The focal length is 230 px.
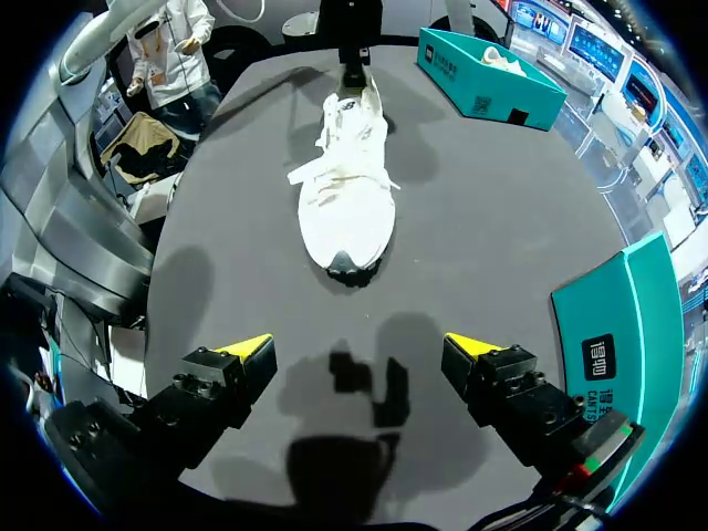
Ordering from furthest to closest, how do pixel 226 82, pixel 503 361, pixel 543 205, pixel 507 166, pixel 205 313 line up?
1. pixel 226 82
2. pixel 507 166
3. pixel 543 205
4. pixel 205 313
5. pixel 503 361

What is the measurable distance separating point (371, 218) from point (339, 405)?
20.0 cm

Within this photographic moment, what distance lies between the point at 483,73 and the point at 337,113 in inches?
12.56

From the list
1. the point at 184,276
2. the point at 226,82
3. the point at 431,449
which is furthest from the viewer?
the point at 226,82

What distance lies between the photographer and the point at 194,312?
256 millimetres

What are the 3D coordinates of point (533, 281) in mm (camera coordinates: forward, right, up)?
(258, 242, -37)

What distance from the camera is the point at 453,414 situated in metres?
0.200

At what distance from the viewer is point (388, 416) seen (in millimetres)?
204

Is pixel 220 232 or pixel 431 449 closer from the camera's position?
pixel 431 449

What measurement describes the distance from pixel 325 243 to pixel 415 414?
20.5 cm

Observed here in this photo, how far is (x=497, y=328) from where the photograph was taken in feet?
0.780

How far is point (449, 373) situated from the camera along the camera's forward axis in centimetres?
9.5

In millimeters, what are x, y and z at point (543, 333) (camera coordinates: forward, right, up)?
(227, 245, -105)

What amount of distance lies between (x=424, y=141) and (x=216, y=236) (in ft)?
1.247

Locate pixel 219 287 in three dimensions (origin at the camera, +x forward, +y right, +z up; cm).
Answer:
(27.1, -18.6, -4.3)

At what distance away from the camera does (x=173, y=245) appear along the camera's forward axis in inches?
11.90

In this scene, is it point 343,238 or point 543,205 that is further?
point 543,205

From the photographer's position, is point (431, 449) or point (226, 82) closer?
point (431, 449)

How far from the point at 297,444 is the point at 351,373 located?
0.360ft

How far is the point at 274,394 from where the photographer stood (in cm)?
21.6

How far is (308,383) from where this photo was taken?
222 mm

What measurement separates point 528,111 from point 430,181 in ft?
1.249

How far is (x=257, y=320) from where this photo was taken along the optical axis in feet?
0.831
